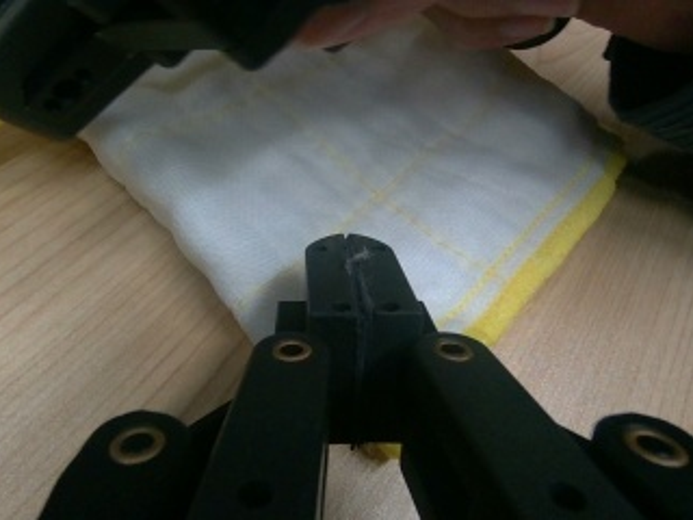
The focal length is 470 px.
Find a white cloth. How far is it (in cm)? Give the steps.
Pixel: (401, 141)
Edges: (119, 179), (611, 184)
Span in the image = √((611 - 119)² + (184 - 179)²) = 492 px
Physical span ≈ 15.4 cm
Depth = focal length · physical span / span in the image = 470 · 15.4 / 492 = 14.7 cm
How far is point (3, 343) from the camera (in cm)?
10.4
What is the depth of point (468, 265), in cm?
13.0
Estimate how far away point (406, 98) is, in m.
0.16
